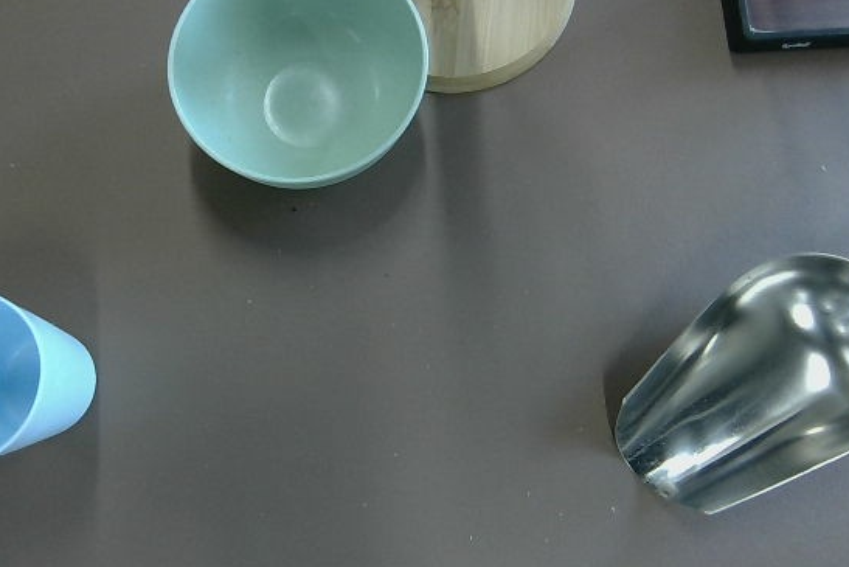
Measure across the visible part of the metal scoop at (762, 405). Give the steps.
Actual size ≈ 9.6 cm
Edges: (715, 300), (795, 477)
Size in pixels = √((795 − 715)² + (477 − 300)²) = 194 px
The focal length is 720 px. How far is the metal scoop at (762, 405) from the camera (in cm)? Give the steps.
Depth = focal length × actual size / size in pixels = 720 × 9.6 / 194 = 35.6 cm
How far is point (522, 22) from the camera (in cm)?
42.2
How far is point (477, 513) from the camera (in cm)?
37.6
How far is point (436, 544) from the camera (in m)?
0.37
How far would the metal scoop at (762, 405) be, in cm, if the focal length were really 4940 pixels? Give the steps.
Depth = focal length × actual size / size in pixels = 4940 × 9.6 / 194 = 244.5 cm
